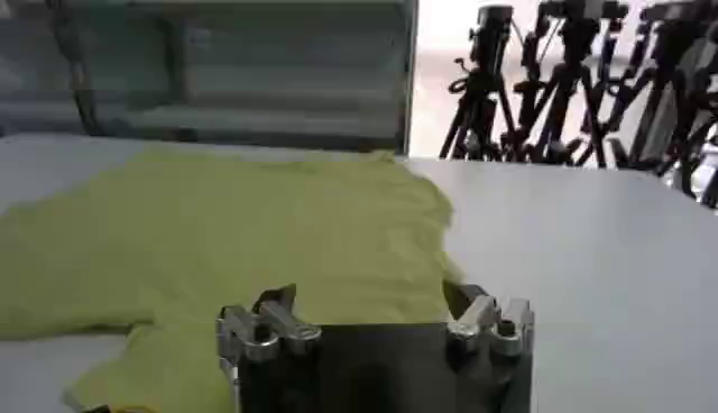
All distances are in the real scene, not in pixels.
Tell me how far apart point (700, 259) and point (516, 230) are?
156mm

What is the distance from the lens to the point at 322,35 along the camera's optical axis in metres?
0.855

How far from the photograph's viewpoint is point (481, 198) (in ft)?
1.409

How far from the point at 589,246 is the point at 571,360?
0.155 metres

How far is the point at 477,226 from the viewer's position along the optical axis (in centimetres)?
37.6

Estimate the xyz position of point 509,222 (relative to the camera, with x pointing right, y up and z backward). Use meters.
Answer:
(0.151, -0.009, -0.383)

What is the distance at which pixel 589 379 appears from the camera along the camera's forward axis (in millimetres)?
212

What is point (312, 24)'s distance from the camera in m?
0.847

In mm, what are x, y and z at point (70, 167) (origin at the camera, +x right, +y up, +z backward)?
(-387, 60, -484)

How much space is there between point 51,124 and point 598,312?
986 millimetres

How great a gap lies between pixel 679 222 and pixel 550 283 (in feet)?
0.698

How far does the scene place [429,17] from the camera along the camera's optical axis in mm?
1321

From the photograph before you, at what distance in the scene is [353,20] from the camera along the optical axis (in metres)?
0.840

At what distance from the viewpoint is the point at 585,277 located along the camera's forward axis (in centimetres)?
30.1

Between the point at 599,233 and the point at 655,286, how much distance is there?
0.265 ft

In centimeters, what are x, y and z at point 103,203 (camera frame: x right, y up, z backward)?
(-27.4, 1.1, -38.8)

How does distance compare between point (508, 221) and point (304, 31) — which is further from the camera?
point (304, 31)

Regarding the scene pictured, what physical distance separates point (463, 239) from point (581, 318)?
4.77 inches

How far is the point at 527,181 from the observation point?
1.556 ft
